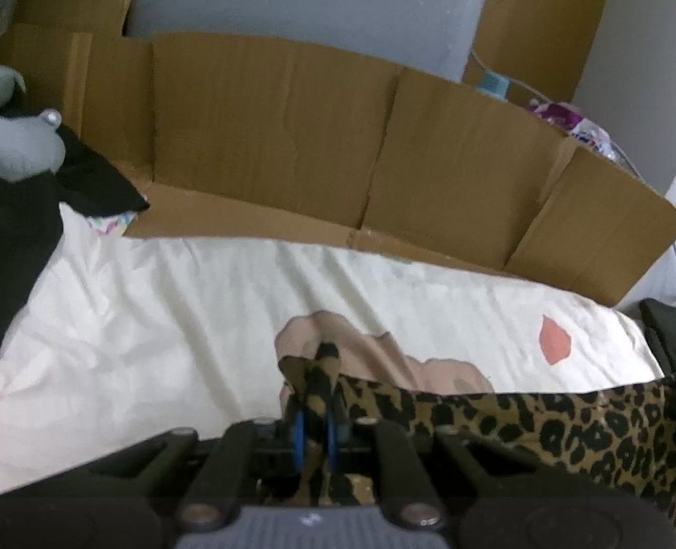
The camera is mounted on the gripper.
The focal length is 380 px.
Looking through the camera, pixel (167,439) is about 8.2 centimeters away.
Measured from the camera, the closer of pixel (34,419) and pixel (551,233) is pixel (34,419).
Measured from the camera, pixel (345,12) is 37.8 centimeters away.
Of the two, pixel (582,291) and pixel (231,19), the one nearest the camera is pixel (231,19).
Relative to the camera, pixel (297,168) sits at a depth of 45.3 centimeters.
